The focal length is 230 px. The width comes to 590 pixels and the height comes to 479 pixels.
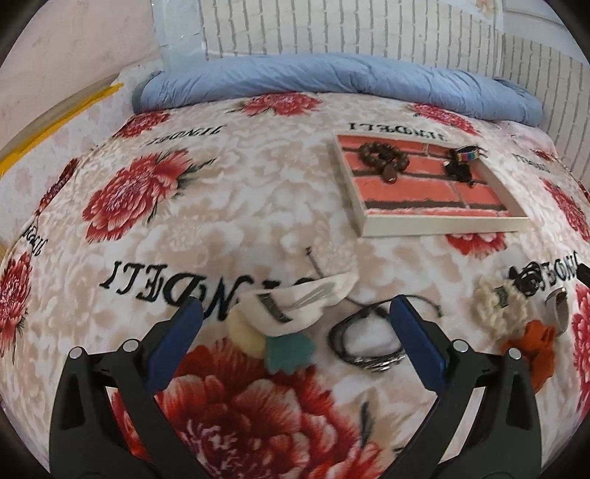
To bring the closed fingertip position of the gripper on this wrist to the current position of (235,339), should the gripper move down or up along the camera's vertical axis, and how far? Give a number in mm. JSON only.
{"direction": "down", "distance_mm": 44}

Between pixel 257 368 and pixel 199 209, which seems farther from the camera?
pixel 199 209

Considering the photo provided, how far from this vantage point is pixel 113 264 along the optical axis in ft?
0.789

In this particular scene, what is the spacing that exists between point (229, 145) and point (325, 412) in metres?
0.473

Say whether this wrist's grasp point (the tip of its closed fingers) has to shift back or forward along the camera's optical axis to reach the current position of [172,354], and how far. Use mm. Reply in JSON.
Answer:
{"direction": "back", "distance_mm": 57}

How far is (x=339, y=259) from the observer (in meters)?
0.243

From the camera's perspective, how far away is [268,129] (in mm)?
483

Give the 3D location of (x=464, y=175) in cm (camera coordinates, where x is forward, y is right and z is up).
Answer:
(33.4, 32.2, 11.2)

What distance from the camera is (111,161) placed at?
19.14 inches

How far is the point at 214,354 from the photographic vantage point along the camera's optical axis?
0.561 feet

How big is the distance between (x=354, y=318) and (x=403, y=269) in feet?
0.283

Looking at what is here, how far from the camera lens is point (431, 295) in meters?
0.205

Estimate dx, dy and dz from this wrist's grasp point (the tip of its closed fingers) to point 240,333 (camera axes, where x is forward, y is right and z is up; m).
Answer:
(0.024, -0.040, -0.038)

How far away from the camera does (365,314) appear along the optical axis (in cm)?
19.3

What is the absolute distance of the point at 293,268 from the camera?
236mm

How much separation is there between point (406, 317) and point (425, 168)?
37.4 cm

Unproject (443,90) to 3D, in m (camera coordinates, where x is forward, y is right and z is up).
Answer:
(0.634, 0.598, 0.580)

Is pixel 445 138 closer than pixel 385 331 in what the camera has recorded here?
No

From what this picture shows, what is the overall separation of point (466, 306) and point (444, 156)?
1.171 ft

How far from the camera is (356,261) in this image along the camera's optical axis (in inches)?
9.46

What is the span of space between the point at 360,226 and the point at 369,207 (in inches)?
1.82

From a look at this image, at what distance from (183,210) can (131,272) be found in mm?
117

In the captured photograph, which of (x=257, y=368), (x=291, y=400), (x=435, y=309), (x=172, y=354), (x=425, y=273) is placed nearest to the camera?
(x=172, y=354)

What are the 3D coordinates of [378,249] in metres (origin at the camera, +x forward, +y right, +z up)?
(0.250, 0.096, -0.017)

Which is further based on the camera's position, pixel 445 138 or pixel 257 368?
pixel 445 138

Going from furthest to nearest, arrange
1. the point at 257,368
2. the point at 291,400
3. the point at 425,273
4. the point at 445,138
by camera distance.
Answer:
the point at 445,138, the point at 425,273, the point at 257,368, the point at 291,400

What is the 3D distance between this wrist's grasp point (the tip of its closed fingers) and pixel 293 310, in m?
0.059
